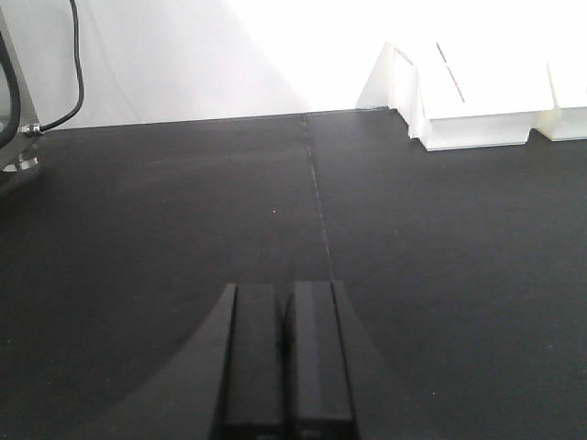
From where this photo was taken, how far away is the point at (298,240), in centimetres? 44.0 cm
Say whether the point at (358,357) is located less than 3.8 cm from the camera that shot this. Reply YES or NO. NO
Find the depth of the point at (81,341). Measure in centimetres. 34.4 cm
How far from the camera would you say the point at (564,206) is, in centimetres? 46.0 cm
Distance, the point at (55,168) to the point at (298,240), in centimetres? 40.1 cm
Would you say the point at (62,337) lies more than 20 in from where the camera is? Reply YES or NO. NO
